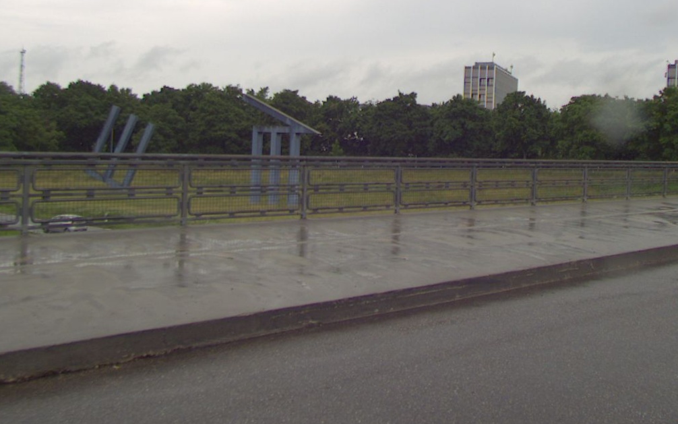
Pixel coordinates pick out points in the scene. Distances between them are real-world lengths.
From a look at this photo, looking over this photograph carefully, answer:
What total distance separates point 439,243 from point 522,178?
649cm

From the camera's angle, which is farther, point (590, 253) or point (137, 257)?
point (590, 253)

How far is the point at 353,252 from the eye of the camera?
8578 millimetres

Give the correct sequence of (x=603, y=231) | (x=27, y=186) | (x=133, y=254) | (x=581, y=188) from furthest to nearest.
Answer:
1. (x=581, y=188)
2. (x=603, y=231)
3. (x=27, y=186)
4. (x=133, y=254)

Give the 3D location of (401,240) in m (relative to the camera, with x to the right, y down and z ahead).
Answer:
(0.90, 0.38, 9.59)

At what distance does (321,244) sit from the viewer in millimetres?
9091

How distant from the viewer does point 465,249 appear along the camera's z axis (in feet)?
29.8

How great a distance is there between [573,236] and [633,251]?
124 centimetres

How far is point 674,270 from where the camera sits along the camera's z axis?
9.10m

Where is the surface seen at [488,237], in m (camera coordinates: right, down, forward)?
(2.29, 0.37, 10.16)

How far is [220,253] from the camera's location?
8.17 metres

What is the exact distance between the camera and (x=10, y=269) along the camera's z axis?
6.87m

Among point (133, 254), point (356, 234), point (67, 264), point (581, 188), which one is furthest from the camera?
point (581, 188)

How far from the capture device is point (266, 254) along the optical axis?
8.07m

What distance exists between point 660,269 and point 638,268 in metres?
0.29

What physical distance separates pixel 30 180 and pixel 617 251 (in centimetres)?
791

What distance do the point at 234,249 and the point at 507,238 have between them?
4.33 metres

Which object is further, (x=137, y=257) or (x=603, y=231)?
(x=603, y=231)

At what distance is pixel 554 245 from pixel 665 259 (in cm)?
184

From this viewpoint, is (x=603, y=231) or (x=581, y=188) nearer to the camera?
(x=603, y=231)

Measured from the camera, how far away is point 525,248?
9292mm

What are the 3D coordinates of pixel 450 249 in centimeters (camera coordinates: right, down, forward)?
(152, 48, 910)

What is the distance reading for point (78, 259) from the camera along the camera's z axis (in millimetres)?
7374
